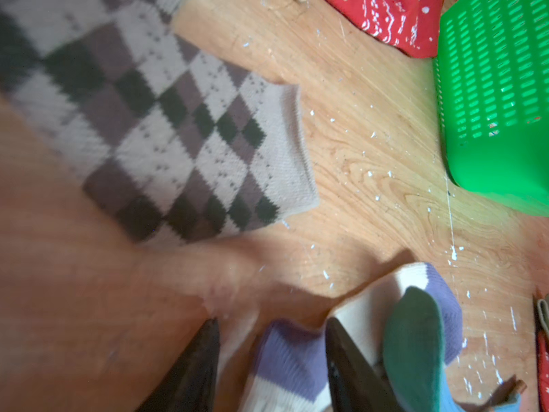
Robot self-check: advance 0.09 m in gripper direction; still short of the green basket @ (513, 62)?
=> Yes
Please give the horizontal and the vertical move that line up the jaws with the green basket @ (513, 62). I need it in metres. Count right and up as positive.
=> (0.206, 0.097)
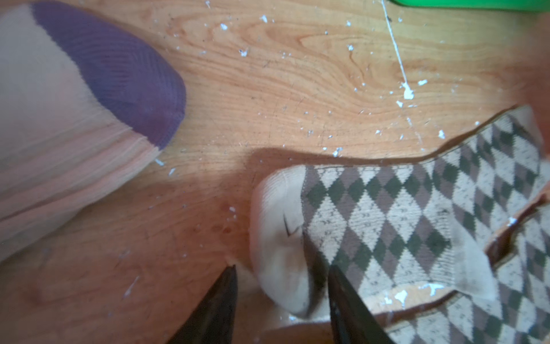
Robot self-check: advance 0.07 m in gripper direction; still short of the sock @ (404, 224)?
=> No
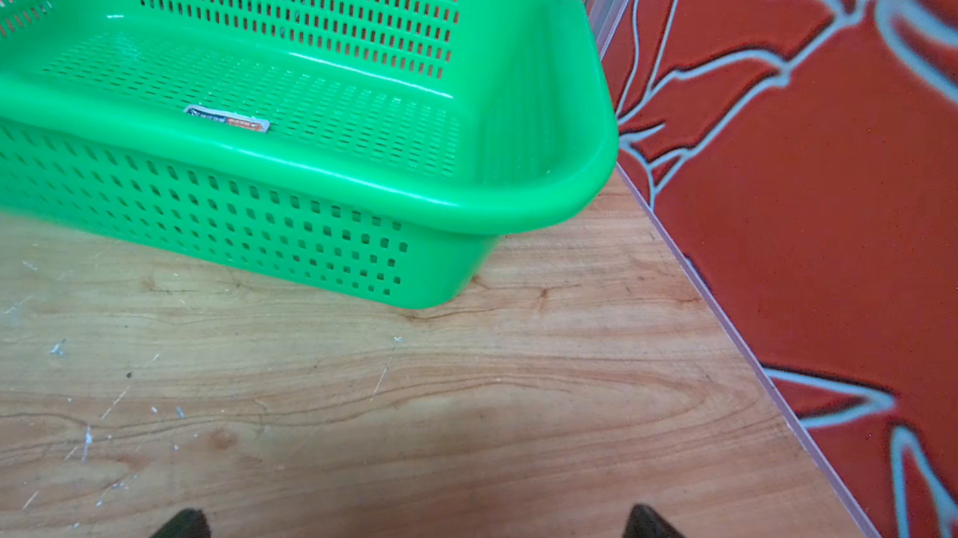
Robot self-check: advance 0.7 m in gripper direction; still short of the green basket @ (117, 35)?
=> No
